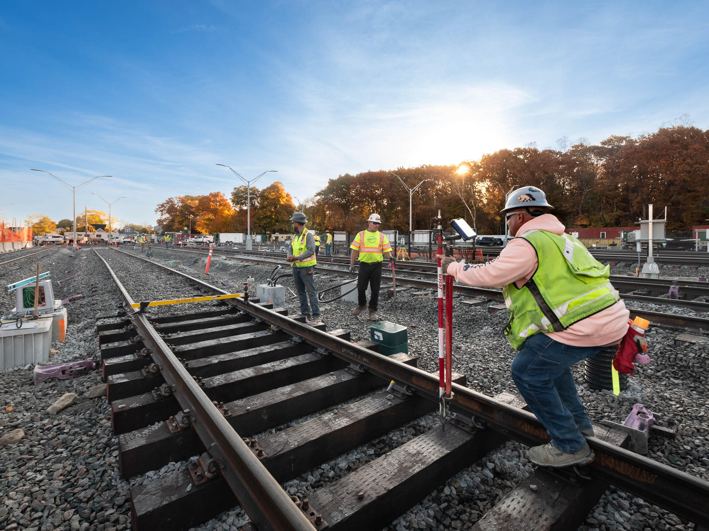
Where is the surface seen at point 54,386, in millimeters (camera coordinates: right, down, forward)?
(-3234, 1305, 4221)

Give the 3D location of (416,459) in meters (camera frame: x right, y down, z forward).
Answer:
(0.39, 1.23, 2.45)

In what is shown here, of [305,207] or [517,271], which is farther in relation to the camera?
[305,207]

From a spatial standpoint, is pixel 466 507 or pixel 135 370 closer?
pixel 466 507

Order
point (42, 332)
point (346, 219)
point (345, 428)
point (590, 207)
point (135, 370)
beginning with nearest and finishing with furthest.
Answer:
point (345, 428)
point (135, 370)
point (42, 332)
point (590, 207)
point (346, 219)

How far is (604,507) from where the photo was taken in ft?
7.52

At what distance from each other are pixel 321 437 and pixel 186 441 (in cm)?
99

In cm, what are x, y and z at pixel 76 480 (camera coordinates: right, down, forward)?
(-187, 145, 263)

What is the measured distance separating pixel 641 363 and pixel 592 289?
70 centimetres

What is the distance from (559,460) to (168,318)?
546cm

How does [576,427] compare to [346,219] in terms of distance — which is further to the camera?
[346,219]

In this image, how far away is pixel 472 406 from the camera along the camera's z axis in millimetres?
2874

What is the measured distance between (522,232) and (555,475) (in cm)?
145

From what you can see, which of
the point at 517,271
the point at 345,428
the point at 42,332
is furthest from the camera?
the point at 42,332

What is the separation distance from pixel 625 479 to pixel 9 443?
14.3ft

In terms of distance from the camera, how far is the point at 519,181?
5005 cm

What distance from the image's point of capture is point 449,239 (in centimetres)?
299

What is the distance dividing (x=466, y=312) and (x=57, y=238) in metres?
94.4

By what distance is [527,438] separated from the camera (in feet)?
8.55

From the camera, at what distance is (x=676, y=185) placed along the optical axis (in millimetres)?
42255

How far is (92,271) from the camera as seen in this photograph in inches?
696

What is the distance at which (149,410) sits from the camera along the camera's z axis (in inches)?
126

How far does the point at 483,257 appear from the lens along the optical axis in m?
20.4
